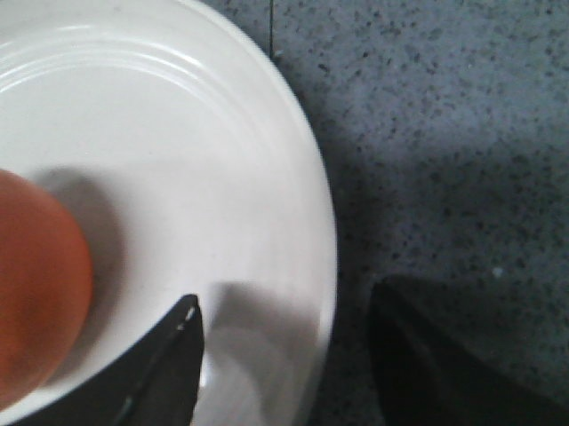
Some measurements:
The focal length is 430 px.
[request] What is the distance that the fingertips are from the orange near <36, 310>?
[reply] 6 centimeters.
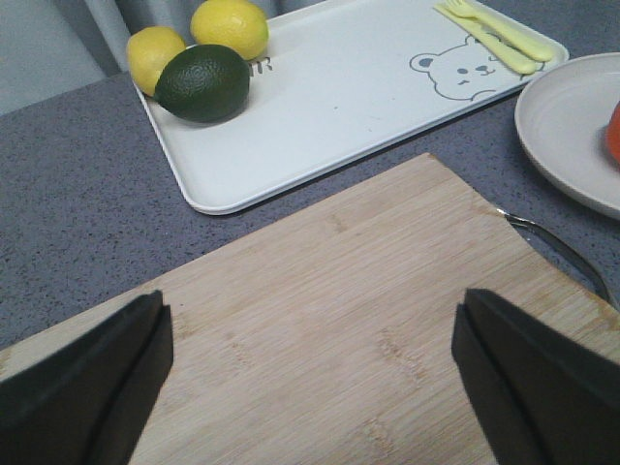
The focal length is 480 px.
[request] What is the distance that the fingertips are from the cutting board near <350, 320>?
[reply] 17 centimeters.
